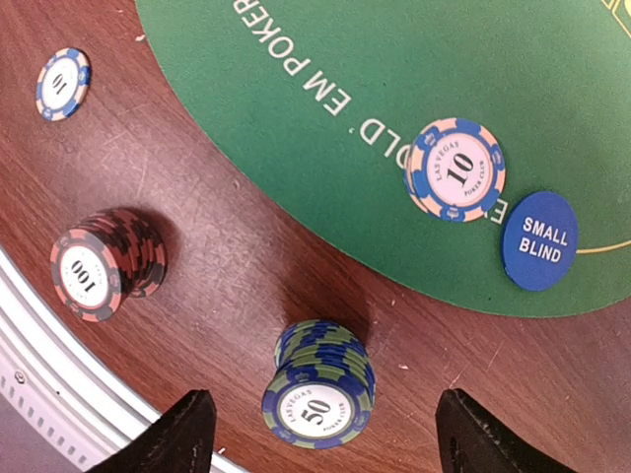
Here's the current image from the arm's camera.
Q: how to center the jaws on the single chip at (62, 83)? left or right, up or down, how much
(Unit: inches) Round it.
A: Pointing the fingers straight at the single chip at (62, 83) calls for a shift of 5 inches left and 4 inches up.
Q: how to center the jaws on the blue small-blind button at (539, 239)? left or right, up or down, how much
(Unit: inches) Round it.
A: Pointing the fingers straight at the blue small-blind button at (539, 239) calls for a shift of 4 inches right and 1 inch up.
Q: Along the line the hand is pointing, how far ahead of the fingertips does the single chip at (62, 83) lie? (Unit: inches) Round it.
A: The approach-axis offset between the TCP and the single chip at (62, 83) is 3 inches.
Q: From where this photo was taken, how far away is the blue small-blind button at (539, 239)? (Unit: inches) Round it.
A: Relative to the camera, the blue small-blind button at (539, 239) sits at a depth of 5 inches.
